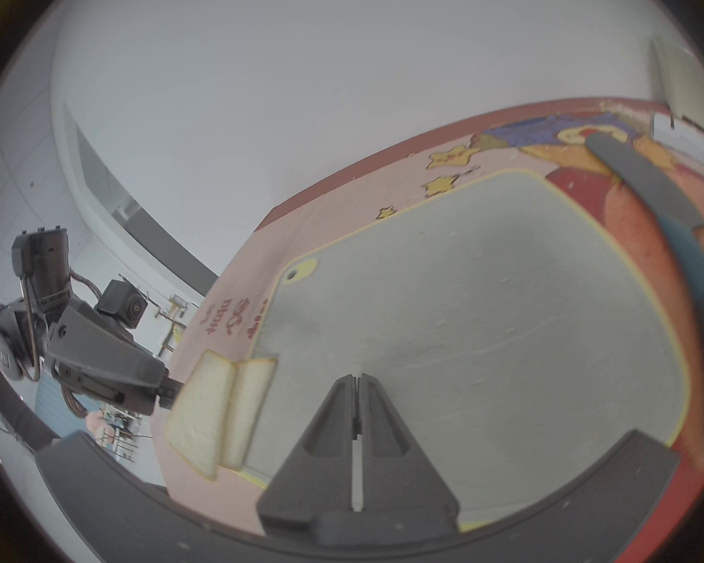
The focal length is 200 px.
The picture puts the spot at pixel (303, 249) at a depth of 23.4 centimeters.
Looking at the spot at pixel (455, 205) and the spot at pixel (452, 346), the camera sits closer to the spot at pixel (452, 346).
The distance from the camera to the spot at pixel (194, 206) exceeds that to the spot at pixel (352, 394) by 55.4 centimeters.
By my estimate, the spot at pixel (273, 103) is 30.7 centimeters from the camera.
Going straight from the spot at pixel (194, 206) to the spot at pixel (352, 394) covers 88.7 centimeters.
